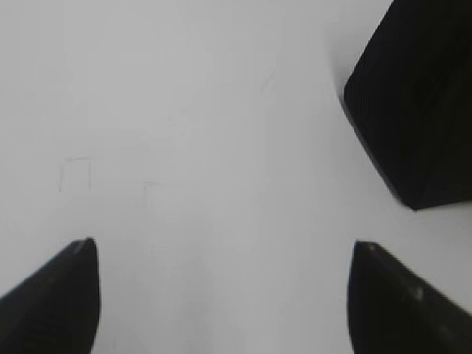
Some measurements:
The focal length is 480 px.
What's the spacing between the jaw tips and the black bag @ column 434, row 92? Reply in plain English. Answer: From the fingertips, the distance to the black bag @ column 434, row 92 comes to 28.1 centimetres.
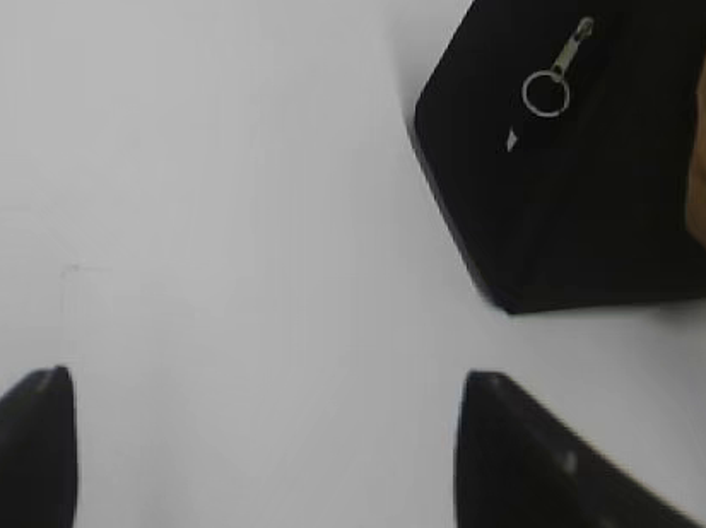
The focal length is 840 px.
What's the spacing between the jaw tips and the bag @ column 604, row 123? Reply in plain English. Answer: From the fingertips, the distance to the bag @ column 604, row 123 comes to 26.9 centimetres.
